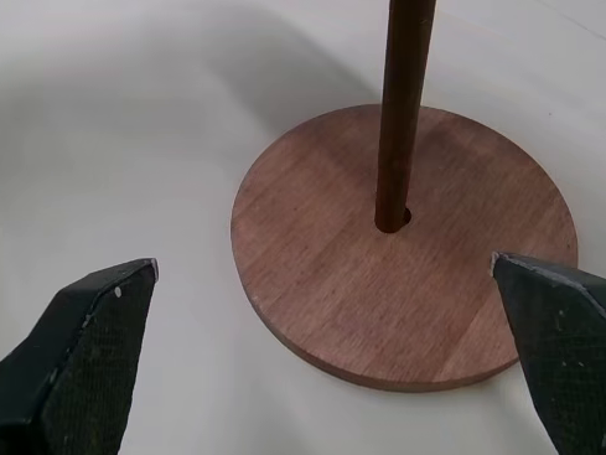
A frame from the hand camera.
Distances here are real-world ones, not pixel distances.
Measured point to point, the spot at pixel x=329, y=133 and the spot at pixel x=407, y=330 are 4.1 inches apart.
The camera depth at the spot at pixel x=592, y=171 is 9.2 inches.
In this image, the depth of the spot at pixel x=571, y=375 is roughly 3.1 inches.
Depth comparison of the spot at pixel x=357, y=102 and the spot at pixel x=383, y=196: the farther is the spot at pixel x=357, y=102.
The camera depth at the spot at pixel x=289, y=36 is 11.8 inches.
In this image, the depth of the spot at pixel x=329, y=133 is roughly 9.3 inches.
